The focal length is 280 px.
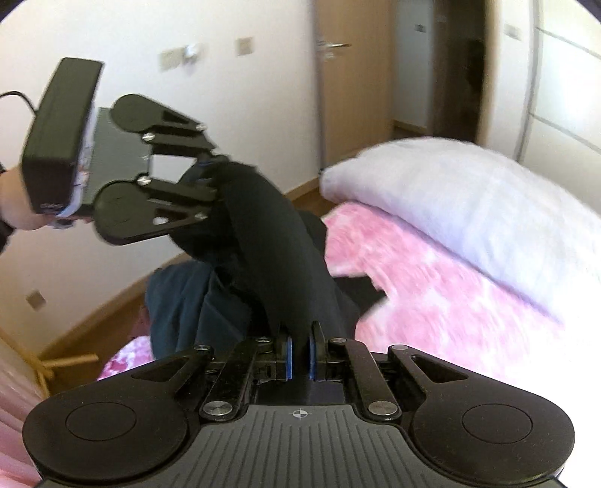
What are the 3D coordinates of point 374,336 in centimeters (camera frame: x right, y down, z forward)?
(12.8, 14.0, 48.6)

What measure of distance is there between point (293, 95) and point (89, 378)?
1.722 m

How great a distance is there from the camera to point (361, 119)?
5.460 feet

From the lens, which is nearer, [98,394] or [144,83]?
[98,394]

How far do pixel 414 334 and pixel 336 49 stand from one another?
1.496 metres

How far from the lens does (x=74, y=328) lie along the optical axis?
1.014 meters

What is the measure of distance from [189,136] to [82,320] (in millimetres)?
1387

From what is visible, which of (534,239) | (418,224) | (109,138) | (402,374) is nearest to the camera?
(402,374)

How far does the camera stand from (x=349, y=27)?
1.176 meters

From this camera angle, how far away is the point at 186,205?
17.1 cm

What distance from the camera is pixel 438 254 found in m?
0.628

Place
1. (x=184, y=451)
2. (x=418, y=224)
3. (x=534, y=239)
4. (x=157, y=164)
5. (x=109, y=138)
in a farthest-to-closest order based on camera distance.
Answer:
(x=157, y=164), (x=418, y=224), (x=534, y=239), (x=109, y=138), (x=184, y=451)

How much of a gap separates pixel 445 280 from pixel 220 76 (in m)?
1.179

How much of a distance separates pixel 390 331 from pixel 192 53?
1.206 meters

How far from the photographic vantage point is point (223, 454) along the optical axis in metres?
0.043

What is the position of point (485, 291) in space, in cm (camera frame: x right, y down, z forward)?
(40.9, 7.1, 53.5)

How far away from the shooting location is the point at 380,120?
5.891 ft

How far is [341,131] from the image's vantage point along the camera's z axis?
1.596 metres

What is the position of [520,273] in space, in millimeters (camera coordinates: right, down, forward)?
(484, 30, 492)

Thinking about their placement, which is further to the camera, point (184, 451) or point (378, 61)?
point (378, 61)

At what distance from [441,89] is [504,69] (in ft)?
4.511

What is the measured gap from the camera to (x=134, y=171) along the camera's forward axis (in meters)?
0.148

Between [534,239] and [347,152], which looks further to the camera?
[347,152]
